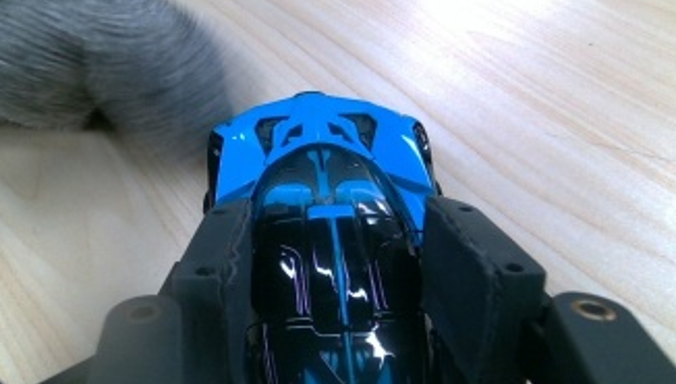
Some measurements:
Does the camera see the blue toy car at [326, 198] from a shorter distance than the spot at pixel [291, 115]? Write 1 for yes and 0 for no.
1
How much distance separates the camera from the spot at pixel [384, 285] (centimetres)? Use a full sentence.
Seen from the camera, the spot at pixel [384, 285] lies at a depth of 8.9 centimetres.
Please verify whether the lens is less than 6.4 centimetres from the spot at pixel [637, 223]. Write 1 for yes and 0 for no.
0
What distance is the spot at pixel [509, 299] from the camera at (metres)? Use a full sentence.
The distance between the lens and the spot at pixel [509, 299] is 0.069 metres.
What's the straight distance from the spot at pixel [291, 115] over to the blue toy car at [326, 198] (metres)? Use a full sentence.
The straight-line distance between the spot at pixel [291, 115] and the blue toy car at [326, 198] is 0.051 metres.
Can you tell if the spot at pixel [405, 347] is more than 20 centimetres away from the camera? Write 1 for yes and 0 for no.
0
